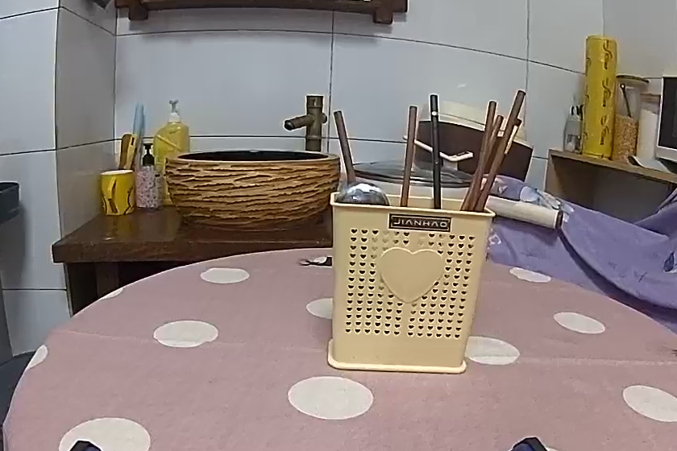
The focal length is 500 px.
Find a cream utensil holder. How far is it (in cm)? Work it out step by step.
Position in the image: (406, 265)
Edge pixels: (334, 282), (476, 296)
Size in the image = √((476 − 334)² + (296 − 282)²) = 143 px
Real size ≈ 13.0 cm
Depth = focal length × real size / size in the image = 500 × 13.0 / 143 = 45.5 cm
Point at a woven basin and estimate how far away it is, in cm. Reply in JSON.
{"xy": [226, 188], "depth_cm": 91.6}
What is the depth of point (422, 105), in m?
1.301
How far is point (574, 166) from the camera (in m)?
1.366
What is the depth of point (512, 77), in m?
1.284
